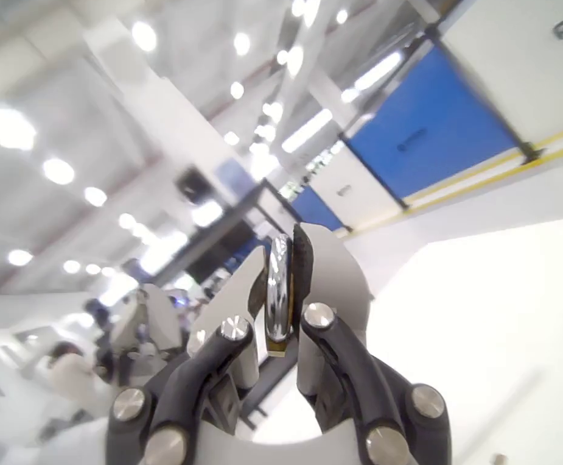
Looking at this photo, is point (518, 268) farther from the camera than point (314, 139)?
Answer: No.
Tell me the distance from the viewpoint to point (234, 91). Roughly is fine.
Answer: 420 cm, roughly.
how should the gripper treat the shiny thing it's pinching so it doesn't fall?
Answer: keep a steady, gentle grip
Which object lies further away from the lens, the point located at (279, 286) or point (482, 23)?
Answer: Point (482, 23) sits farther back.
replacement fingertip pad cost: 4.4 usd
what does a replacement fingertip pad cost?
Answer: 4.4 usd
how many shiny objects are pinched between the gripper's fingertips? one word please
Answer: one
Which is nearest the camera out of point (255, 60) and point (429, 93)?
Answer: Point (429, 93) sits closer.
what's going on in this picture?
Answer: a robot gripper holds a small shiny metallic object between its fingertips in a bright industrial-looking hall with blue and white panels in the background.
